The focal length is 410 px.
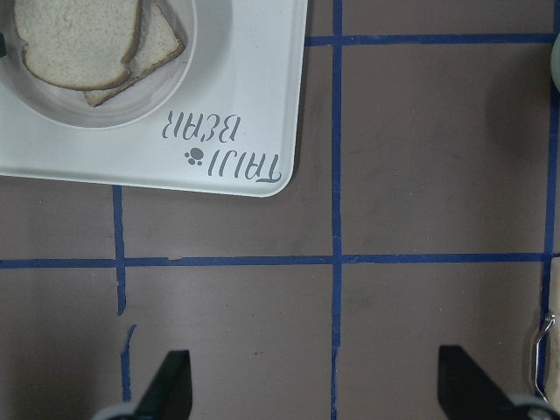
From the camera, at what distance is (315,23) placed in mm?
434

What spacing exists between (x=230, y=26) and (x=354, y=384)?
1.394 ft

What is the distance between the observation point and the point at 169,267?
460mm

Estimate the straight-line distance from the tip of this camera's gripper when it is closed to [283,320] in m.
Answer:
0.32

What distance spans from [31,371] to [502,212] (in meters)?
0.57

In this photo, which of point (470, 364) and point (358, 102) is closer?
point (470, 364)

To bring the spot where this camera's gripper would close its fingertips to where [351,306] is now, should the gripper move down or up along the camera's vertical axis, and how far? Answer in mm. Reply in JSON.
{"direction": "down", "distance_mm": 53}

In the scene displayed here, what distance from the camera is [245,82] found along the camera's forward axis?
440mm

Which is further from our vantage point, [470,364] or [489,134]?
[489,134]

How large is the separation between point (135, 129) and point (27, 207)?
152 mm

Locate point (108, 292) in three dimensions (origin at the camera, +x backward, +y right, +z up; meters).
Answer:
(-0.462, -0.196, -0.094)

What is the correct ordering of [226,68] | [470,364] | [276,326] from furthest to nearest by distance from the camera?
[276,326]
[226,68]
[470,364]

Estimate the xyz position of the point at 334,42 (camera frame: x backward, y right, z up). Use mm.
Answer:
(-435, 56, 179)

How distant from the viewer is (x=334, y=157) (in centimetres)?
44.8

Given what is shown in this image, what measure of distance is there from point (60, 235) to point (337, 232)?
12.25 inches

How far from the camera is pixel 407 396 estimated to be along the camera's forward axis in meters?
0.47

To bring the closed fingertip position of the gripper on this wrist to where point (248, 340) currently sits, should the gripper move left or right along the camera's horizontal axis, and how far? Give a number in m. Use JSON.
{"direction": "left", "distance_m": 0.051}

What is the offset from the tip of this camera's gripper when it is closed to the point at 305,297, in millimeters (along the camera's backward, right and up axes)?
(-304, 16, -43)

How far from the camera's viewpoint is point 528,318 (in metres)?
0.46

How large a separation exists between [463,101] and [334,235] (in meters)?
0.20

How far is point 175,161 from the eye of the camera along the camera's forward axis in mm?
449

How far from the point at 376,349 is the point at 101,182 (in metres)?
0.36

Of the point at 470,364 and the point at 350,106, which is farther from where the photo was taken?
the point at 350,106

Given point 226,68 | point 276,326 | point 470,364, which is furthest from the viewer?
point 276,326

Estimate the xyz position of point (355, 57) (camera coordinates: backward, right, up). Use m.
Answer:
(-0.436, 0.079, 0.164)

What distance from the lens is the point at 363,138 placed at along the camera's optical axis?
445mm

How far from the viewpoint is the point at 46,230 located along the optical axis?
0.46m
